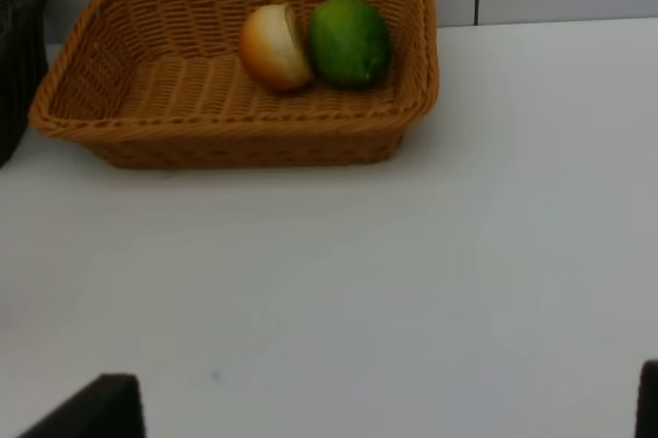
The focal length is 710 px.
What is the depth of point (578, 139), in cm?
51.5
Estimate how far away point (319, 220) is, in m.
0.479
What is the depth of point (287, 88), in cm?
54.3
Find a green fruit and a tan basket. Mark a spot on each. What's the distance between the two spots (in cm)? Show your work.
Green fruit: at (349, 36), depth ~ 52.2 cm
Tan basket: at (148, 86), depth ~ 58.5 cm
Offset in the image plane ~ 16.8 cm
Depth offset = 58.5 - 52.2 = 6.3 cm
Straight-line distance = sqrt(offset in the image plane**2 + depth offset**2) = sqrt(16.8**2 + 6.3**2) = 17.9 cm
